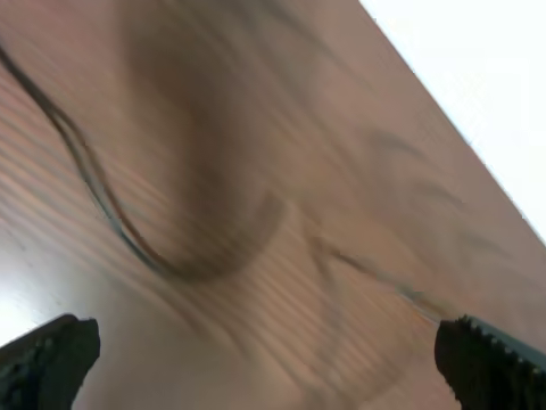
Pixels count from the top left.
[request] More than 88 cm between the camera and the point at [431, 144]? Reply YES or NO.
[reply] NO
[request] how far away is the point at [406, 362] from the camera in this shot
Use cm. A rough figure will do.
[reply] Its depth is about 47 cm.
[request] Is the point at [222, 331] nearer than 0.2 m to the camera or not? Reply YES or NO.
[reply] NO
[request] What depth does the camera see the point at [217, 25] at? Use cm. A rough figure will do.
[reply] The depth is 32 cm.
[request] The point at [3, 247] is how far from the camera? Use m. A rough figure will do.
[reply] I'd say 0.26 m.
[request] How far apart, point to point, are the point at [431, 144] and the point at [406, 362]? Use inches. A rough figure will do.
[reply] 11 in or so.
